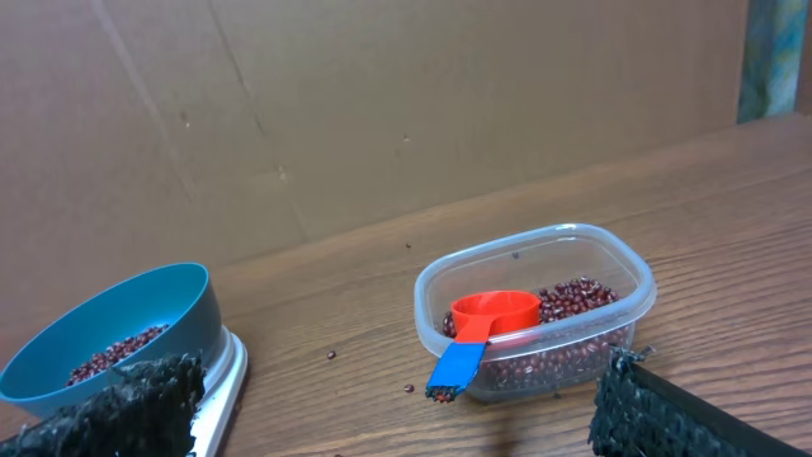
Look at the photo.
[request] How far does the hand have to reach forward to get level with the bowl at column 165, row 296?
(A) 0.410 metres (B) 0.286 metres
[reply] B
[request] Measure the sideways offset of the bright orange-red scoop at column 505, row 319 from the jaws.
(A) 0.069 metres left (B) 0.069 metres right
[reply] B
[request] Should the hand be moved left or right to match up with the bowl at column 165, row 296?
(A) right (B) left
[reply] B
[request] How far must you still advance to be level with the bright orange-red scoop at column 505, row 319?
(A) 0.156 metres (B) 0.052 metres (C) 0.090 metres (D) 0.271 metres
[reply] A
